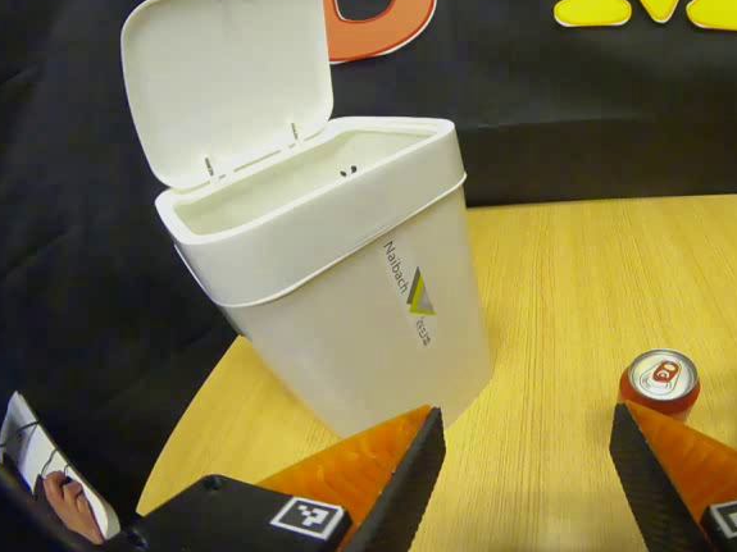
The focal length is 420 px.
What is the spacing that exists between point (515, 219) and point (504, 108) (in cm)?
20.9

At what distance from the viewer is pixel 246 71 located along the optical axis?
30.7 centimetres

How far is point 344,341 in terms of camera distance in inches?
9.97

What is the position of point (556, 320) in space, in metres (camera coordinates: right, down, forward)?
(0.208, 0.060, 0.423)

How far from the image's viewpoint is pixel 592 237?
20.48 inches

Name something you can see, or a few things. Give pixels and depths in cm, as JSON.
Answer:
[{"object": "white garbage bin", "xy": [335, 288], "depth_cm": 23.3}, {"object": "orange pop can", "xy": [659, 384], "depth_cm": 20.5}]

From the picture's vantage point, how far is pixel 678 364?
0.207m

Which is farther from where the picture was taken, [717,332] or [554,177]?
[554,177]

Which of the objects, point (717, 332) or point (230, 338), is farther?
point (230, 338)

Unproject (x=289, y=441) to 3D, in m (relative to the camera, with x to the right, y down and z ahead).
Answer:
(-0.101, 0.195, 0.408)

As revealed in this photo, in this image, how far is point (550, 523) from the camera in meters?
0.246

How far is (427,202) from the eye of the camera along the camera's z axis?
0.825ft

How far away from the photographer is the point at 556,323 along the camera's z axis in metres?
0.422

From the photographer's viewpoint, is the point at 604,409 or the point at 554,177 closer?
the point at 604,409

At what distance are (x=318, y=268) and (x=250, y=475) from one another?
313 mm

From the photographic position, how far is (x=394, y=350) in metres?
0.284

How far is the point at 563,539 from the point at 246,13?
21.07 inches

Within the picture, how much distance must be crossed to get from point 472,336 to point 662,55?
493 millimetres
